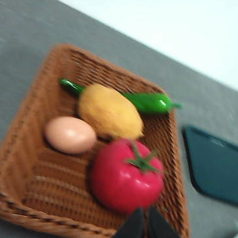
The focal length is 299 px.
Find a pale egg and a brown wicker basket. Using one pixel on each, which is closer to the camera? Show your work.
Pale egg: at (70, 134), depth ≈ 33.7 cm
Brown wicker basket: at (16, 190), depth ≈ 27.7 cm
Compare the depths: 27.7 < 33.7
Answer: brown wicker basket
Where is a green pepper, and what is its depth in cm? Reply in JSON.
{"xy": [147, 101], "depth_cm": 43.5}
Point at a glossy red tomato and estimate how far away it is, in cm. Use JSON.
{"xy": [126, 176], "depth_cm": 29.9}
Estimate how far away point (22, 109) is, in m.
0.30
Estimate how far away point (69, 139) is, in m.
0.34
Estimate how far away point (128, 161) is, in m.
0.30
